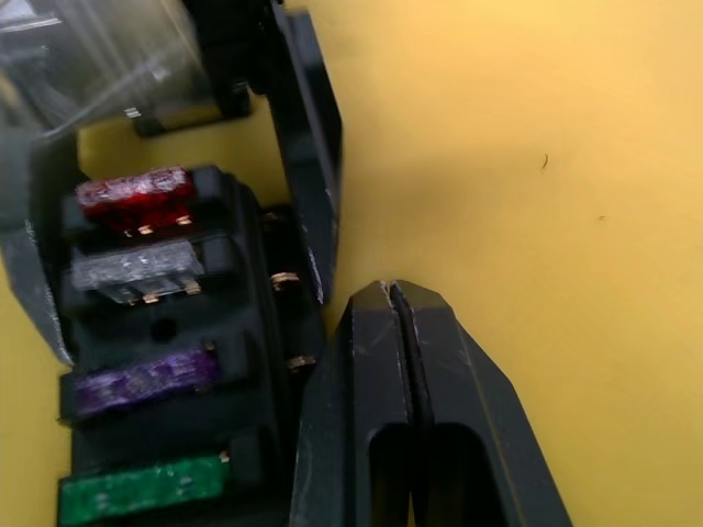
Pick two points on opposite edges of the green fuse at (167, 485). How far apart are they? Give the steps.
Real size ≈ 2.6 cm
Opposite edges: (60, 505), (229, 474)
Apparent size = √((229 - 60)² + (505 - 474)²) = 172 px
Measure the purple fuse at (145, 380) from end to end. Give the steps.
Real size ≈ 2.4 cm
Opposite edges: (77, 398), (216, 363)
Apparent size = √((216 - 77)² + (398 - 363)²) = 143 px
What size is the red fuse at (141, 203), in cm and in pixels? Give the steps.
Real size ≈ 2.0 cm
Opposite edges: (85, 213), (194, 194)
Apparent size = √((194 - 85)² + (213 - 194)²) = 111 px
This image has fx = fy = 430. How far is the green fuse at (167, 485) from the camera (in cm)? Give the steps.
Depth = focal length × real size / apparent size = 430 × 2.6 / 172 = 6.5 cm
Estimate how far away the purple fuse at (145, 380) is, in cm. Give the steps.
Depth = focal length × real size / apparent size = 430 × 2.4 / 143 = 7.2 cm
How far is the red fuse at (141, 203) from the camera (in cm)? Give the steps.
Depth = focal length × real size / apparent size = 430 × 2.0 / 111 = 7.7 cm
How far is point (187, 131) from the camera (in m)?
0.13
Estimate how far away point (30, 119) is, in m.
0.09
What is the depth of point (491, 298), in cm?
9.5
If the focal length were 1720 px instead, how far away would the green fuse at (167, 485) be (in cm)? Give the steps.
Depth = focal length × real size / apparent size = 1720 × 2.6 / 172 = 26.0 cm
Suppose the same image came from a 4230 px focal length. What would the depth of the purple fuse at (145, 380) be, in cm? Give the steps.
Depth = focal length × real size / apparent size = 4230 × 2.4 / 143 = 71.0 cm
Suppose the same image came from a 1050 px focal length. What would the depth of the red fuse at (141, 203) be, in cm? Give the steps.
Depth = focal length × real size / apparent size = 1050 × 2.0 / 111 = 18.9 cm
